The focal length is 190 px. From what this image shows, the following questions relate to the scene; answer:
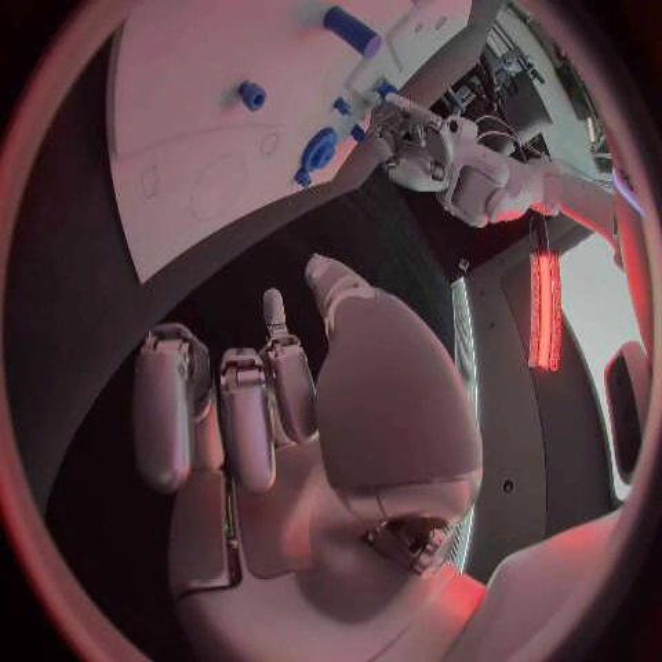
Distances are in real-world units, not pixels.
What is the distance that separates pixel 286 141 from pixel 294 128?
15mm

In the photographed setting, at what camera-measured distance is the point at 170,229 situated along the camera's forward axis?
0.394 feet

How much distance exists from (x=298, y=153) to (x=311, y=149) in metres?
0.017

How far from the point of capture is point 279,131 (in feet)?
0.466

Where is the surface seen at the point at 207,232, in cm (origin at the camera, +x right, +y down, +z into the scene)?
(-13.3, -8.8, 17.3)

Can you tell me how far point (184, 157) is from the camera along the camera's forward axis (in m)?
0.085

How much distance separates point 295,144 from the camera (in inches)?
7.01

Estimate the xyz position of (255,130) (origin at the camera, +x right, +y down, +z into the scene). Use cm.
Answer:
(-6.1, -14.0, 11.9)

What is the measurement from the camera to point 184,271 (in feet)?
0.624

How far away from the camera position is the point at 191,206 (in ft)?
0.408

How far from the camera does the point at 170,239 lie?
0.128 m

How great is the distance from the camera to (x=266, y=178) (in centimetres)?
19.1

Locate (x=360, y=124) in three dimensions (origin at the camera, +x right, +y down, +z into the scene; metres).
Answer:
(0.059, -0.285, 0.243)

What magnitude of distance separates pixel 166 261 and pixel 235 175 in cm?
9.8

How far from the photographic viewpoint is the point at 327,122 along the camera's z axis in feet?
0.597
